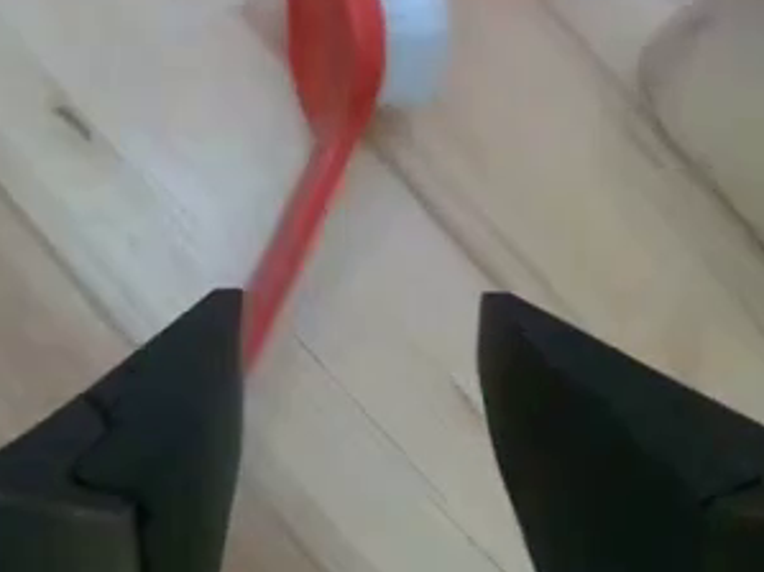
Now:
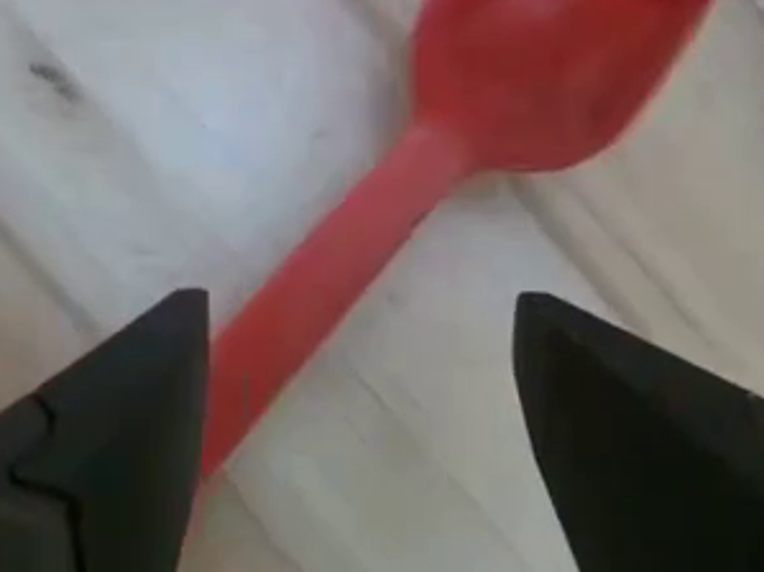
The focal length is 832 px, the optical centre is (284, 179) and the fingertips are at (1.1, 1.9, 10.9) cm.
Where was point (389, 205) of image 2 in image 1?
[317, 204]
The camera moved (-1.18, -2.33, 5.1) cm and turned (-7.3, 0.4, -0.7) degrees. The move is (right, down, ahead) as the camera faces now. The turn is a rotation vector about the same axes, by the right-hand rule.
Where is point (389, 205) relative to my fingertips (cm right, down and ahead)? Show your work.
Same point in image 1: (317, 204)
Lens distortion: small
With the camera's turn undone = (317, 204) rotated by (7.3, -0.4, 0.7) degrees = (312, 98)
Disparity in y = 98 − 205 = -107 px
Pixels from centre = 98 − 179 = -81 px
Depth = (focal length × move down − pixels from centre × move ahead) / disparity = (832 × (-2.33) − (-81) × 5.1) / (-107) = (-1938.56 − (-413.1)) / (-107) = -1525.46 / (-107) = 14.3 cm
Right of the camera = (x − centre x) × depth / focal length = (389 − 284) × 14.3 / 832 = 1.8 cm
Down from the camera = (y − centre y) × depth / focal length = (205 − 179) × 14.3 / 832 = 0.4 cm
Offset = (right, down, depth) − fingertips = (1.8, 0.4, 14.3) − (1.1, 1.9, 10.9) = (0.7, -1.5, 3.4) cm
Between the fingers? no
